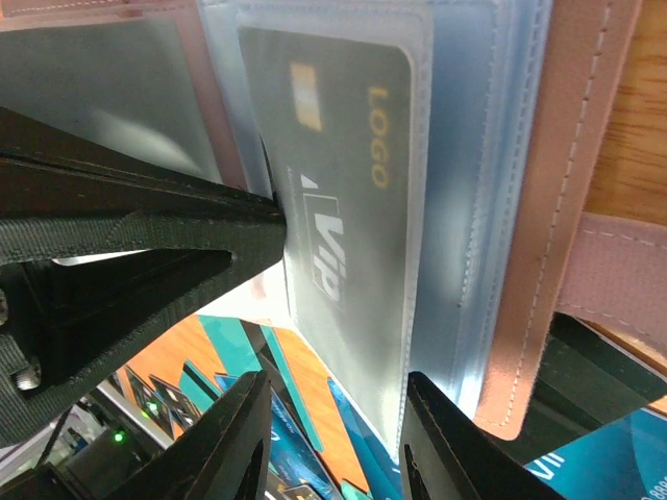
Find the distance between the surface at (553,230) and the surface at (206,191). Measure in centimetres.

7.5 centimetres

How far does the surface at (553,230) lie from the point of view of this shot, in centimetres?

7.4 centimetres

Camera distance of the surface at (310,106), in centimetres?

7.4 centimetres

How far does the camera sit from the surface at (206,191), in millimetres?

98 millimetres

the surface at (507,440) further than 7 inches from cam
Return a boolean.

False

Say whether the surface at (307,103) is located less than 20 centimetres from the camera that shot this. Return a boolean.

True

